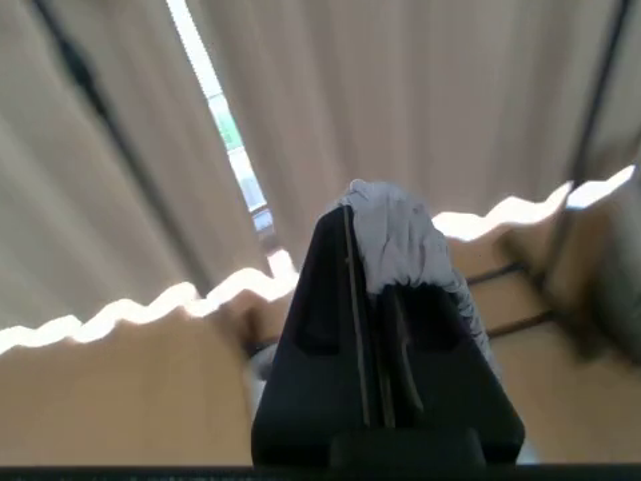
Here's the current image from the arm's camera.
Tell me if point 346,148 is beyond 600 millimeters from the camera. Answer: Yes
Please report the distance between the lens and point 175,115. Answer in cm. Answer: 89.7
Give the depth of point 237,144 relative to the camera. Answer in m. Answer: 0.951
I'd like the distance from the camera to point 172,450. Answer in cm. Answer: 100.7
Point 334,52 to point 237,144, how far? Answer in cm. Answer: 28.1
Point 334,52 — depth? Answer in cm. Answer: 86.4
